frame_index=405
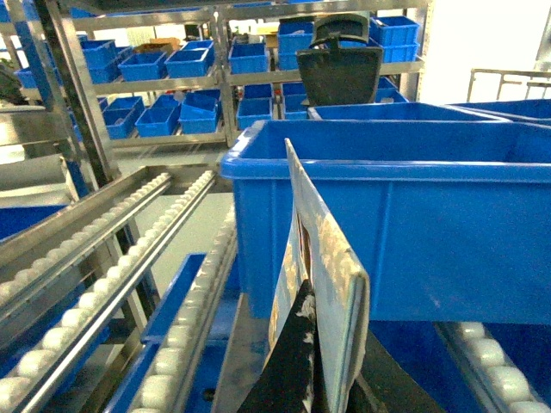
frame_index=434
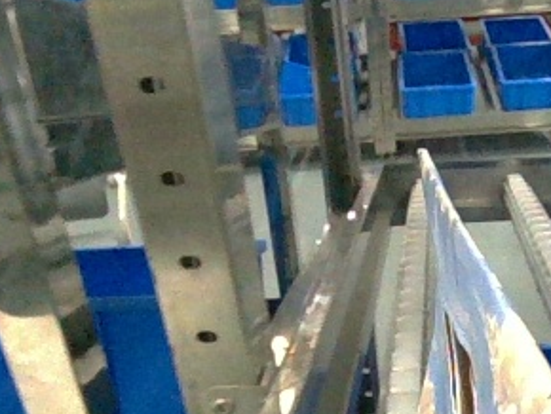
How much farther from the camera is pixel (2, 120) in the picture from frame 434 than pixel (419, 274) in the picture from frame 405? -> 7.2 cm
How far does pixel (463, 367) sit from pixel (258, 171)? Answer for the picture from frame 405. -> 29.7 cm
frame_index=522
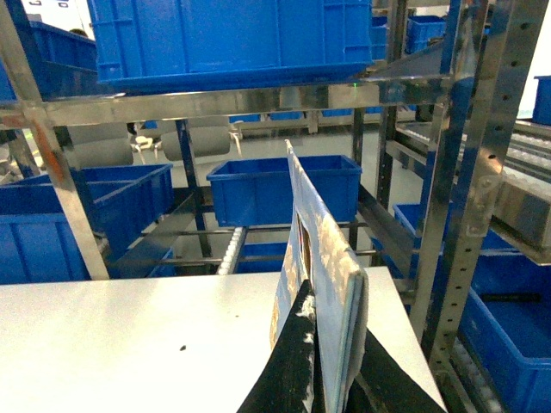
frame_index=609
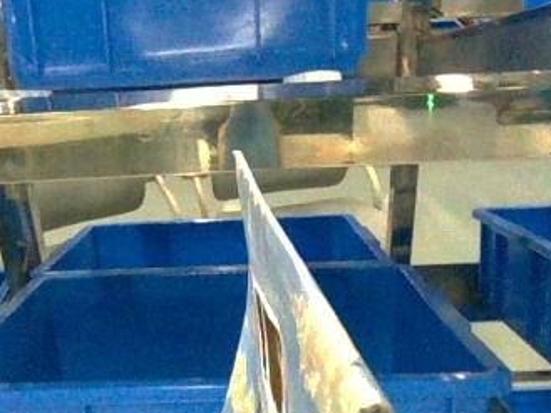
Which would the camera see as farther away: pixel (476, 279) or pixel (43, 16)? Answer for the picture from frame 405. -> pixel (43, 16)
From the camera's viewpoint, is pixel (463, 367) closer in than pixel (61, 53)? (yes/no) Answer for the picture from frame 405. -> yes
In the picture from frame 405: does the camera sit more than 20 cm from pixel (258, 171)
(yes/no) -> yes
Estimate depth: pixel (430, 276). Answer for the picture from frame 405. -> 34.0 cm
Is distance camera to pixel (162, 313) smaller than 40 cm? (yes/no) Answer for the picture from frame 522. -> no
